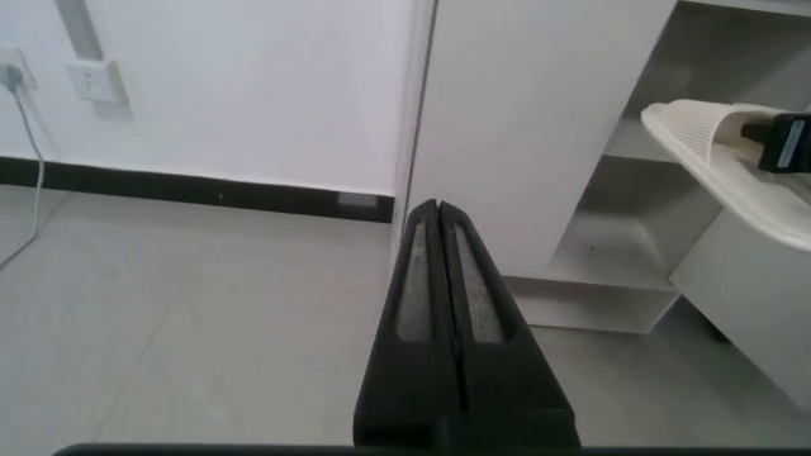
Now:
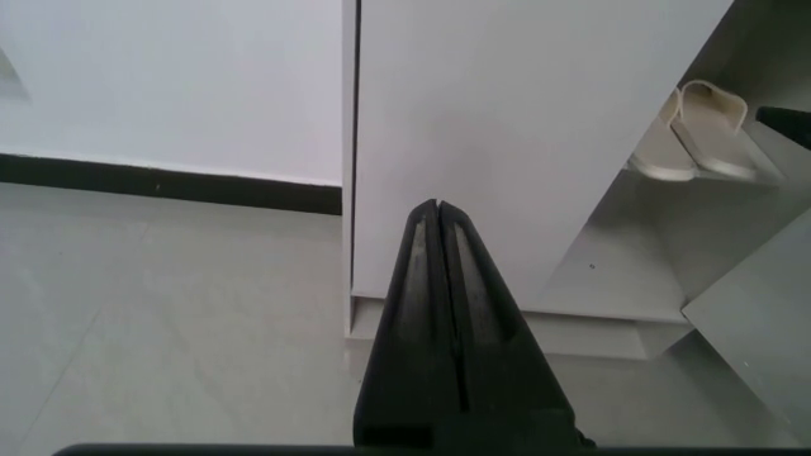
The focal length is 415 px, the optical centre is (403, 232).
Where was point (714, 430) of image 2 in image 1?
[704, 385]
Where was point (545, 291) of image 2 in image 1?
[554, 263]
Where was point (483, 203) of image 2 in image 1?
[509, 174]
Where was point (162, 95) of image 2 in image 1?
[241, 117]
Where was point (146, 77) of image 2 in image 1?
[230, 102]
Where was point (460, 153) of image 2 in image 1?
[494, 133]
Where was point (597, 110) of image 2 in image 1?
[587, 99]
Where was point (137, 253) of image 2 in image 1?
[207, 248]
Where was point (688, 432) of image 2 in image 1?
[683, 387]
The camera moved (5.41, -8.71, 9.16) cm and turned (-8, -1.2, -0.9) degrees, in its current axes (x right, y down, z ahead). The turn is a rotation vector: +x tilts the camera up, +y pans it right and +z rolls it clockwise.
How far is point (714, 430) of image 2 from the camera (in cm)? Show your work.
Same point in image 1: (704, 385)
Lens distortion: small
Corrected for the turn = (704, 385) rotated by (8, 1.2, 0.9) degrees = (703, 328)
Parallax in y = 328 - 430 = -102 px
Pixels from centre = 328 - 232 = 96 px
Depth = (focal length · move down - pixels from centre · move ahead) / parallax = (415 · (-8.71) - 96 · 9.16) / (-102) = (-3614.65 - 879.36) / (-102) = -4494.01 / (-102) = 44.1 cm
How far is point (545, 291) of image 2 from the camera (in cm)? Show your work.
Same point in image 1: (554, 263)
Lens distortion: small
Corrected for the turn = (554, 263) rotated by (8, 1.2, 0.9) degrees = (564, 207)
Parallax in y = 207 - 291 = -84 px
Pixels from centre = 207 - 232 = -25 px
Depth = (focal length · move down - pixels from centre · move ahead) / parallax = (415 · (-8.71) - (-25) · 9.16) / (-84) = (-3614.65 - (-229)) / (-84) = -3385.65 / (-84) = 40.3 cm
